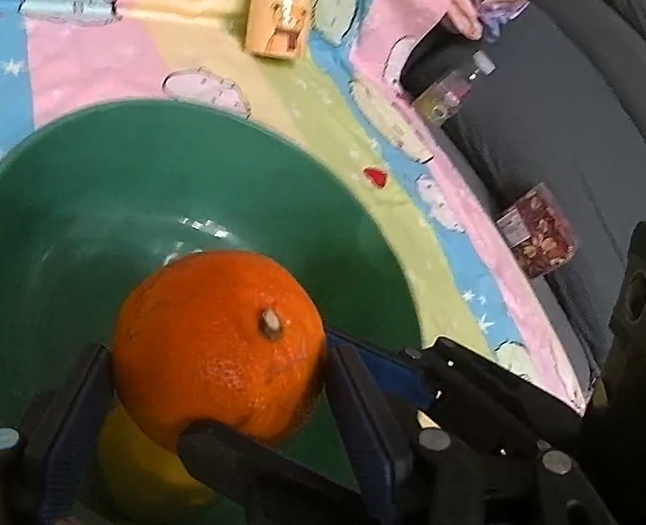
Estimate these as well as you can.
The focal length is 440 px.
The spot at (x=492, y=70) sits 0.686 meters from the camera.
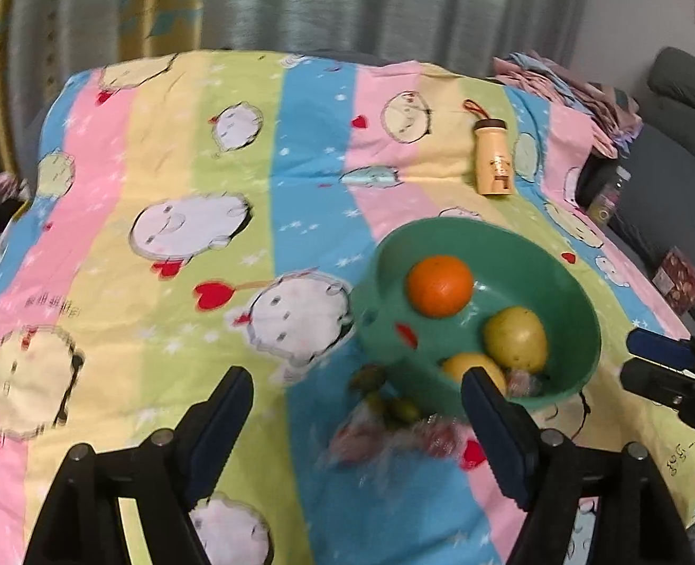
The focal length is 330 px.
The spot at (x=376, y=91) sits 0.476 meters from the camera.
